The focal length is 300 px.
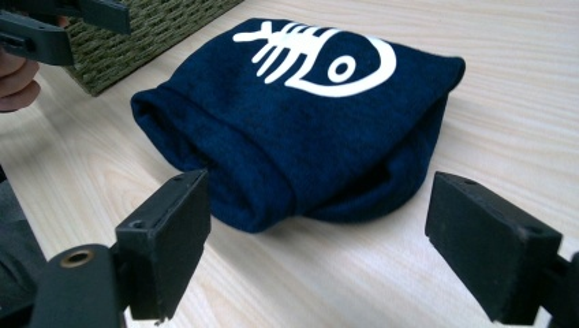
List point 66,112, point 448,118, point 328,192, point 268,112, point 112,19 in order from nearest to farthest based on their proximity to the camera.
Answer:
1. point 328,192
2. point 268,112
3. point 448,118
4. point 112,19
5. point 66,112

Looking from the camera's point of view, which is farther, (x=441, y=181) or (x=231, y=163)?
(x=231, y=163)

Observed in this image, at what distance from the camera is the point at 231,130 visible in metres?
0.209

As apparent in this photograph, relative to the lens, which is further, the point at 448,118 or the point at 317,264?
the point at 448,118

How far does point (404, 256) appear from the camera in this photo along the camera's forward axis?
0.551 ft

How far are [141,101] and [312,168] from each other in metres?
0.147

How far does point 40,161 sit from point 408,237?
1.156ft

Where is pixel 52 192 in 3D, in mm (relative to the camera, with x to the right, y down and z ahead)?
(-216, 25, 269)

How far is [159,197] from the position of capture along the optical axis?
0.078m

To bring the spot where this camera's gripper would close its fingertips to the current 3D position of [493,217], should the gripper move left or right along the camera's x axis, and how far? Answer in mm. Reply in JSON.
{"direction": "right", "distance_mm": 40}

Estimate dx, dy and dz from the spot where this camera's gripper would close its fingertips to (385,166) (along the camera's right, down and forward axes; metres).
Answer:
(0.048, -0.008, 0.060)

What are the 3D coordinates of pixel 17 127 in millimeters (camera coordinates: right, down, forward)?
(-327, -45, 355)

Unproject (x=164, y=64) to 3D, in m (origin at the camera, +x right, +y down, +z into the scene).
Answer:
(-0.154, -0.124, 0.366)

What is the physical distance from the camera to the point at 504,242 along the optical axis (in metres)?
0.067

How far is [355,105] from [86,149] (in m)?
0.270

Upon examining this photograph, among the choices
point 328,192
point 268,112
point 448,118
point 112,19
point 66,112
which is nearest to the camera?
point 328,192

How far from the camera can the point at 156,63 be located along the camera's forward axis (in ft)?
1.223

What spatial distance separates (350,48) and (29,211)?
0.991 feet

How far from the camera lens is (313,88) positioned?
0.203m

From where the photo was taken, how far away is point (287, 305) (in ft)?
0.545

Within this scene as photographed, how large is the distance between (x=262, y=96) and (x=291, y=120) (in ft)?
0.144

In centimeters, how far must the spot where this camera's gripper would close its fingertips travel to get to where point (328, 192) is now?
5.5

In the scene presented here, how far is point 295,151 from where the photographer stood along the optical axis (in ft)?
0.562

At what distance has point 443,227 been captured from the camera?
9.0cm

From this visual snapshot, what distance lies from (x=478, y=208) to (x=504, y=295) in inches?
0.81

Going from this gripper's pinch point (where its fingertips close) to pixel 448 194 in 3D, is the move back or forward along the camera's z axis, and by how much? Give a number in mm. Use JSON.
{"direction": "back", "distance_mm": 25}
